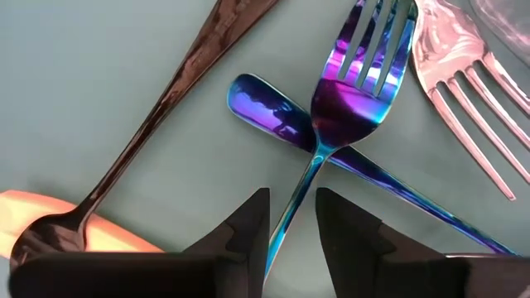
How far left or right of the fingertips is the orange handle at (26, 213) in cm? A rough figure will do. left 11
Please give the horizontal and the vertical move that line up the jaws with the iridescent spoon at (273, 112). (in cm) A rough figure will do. left 1 / up 4
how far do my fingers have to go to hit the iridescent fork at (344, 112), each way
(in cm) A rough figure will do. right 1 / up 4 / back 1
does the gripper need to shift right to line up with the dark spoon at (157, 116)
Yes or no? No
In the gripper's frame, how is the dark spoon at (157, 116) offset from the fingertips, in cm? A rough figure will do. left 5 / up 3 / forward 1
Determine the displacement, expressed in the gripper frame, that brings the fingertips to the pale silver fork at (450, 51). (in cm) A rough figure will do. right 5 / up 6 / back 0
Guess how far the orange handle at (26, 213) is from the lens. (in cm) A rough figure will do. 11
